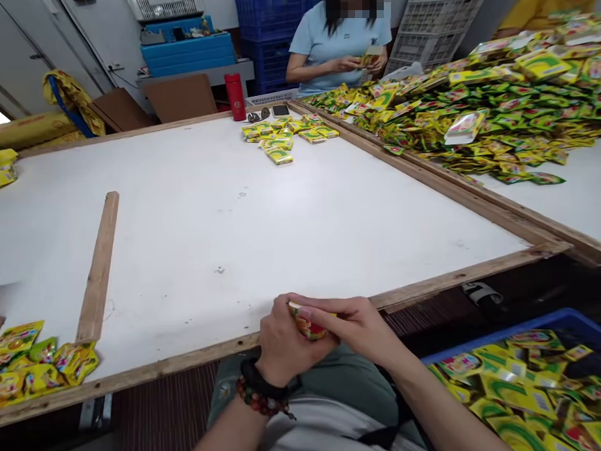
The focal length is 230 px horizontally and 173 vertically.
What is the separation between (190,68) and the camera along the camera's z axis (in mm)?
1748

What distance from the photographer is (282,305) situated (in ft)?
0.939

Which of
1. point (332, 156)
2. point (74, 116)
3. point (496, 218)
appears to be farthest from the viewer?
point (74, 116)

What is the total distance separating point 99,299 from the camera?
1.140 ft

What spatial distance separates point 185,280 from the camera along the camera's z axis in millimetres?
408

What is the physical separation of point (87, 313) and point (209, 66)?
2.586m

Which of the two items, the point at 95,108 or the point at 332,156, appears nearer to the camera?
the point at 332,156

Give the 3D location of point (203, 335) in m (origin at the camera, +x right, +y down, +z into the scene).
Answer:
(-0.159, 0.239, 0.347)

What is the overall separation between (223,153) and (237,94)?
0.386 metres

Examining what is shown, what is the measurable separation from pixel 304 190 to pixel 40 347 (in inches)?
26.34

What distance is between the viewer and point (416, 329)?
1.052 metres

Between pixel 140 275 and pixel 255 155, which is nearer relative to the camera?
pixel 140 275

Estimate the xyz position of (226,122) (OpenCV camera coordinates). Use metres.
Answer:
(-0.331, -0.607, 0.941)

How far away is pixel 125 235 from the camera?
479mm

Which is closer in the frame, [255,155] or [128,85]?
[255,155]

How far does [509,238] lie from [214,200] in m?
0.650

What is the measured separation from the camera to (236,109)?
0.936m

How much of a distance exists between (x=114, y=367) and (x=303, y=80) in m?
1.534

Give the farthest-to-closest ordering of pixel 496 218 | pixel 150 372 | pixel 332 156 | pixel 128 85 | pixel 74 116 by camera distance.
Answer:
pixel 128 85, pixel 74 116, pixel 332 156, pixel 496 218, pixel 150 372

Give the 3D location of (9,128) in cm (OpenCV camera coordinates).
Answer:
(-207.9, -92.7, 117.3)

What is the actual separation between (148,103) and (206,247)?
2.640 metres

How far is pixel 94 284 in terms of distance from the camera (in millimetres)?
365

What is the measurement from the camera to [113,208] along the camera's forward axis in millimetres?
526
